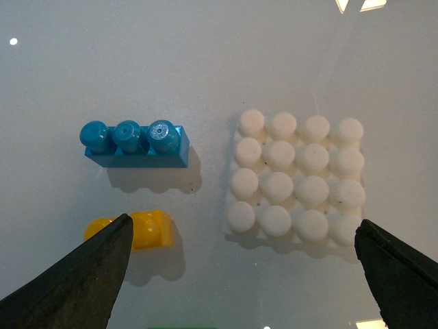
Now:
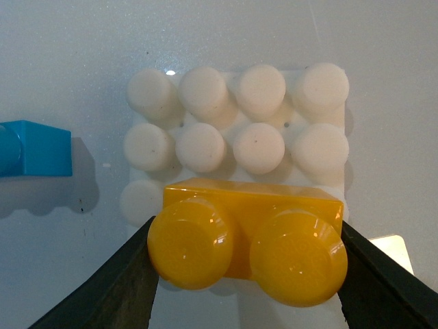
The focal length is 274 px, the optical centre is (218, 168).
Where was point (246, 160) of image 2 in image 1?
[308, 161]
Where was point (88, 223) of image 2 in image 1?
[194, 199]
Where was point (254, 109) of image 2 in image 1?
[313, 136]
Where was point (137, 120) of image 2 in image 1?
[238, 138]
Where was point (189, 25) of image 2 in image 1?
[268, 92]
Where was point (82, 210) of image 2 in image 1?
[192, 189]
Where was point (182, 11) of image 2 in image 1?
[264, 85]
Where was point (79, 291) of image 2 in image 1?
on the gripper
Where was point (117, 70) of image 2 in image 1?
[222, 111]
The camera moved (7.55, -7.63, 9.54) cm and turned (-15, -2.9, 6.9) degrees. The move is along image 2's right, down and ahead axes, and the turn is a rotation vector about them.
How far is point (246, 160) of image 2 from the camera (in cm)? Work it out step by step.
Same point in image 1: (308, 161)
Lens distortion: small
Corrected for the turn = (308, 161) rotated by (15, 2.9, -6.9) degrees = (322, 74)
Shift in y = 74 − 160 = -86 px
Pixels from centre = 74 − 168 = -94 px
Depth = (focal length × move down − pixels from centre × move ahead) ÷ shift = (274 × (-7.63) − (-94) × 9.54) ÷ (-86) = (-2090.62 − (-896.76)) ÷ (-86) = -1193.86 ÷ (-86) = 13.9 cm
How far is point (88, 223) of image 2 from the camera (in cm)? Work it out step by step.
Same point in image 1: (194, 199)
Lens distortion: small
Corrected for the turn = (194, 199) rotated by (15, 2.9, -6.9) degrees = (207, 129)
Shift in x = 207 − 88 = 119 px
Pixels from centre = 207 − 218 = -11 px
Depth = (focal length × move right − pixels from centre × move ahead) ÷ shift = (274 × 7.55 − (-11) × 9.54) ÷ 119 = (2068.7 − (-104.94)) ÷ 119 = 2173.64 ÷ 119 = 18.3 cm
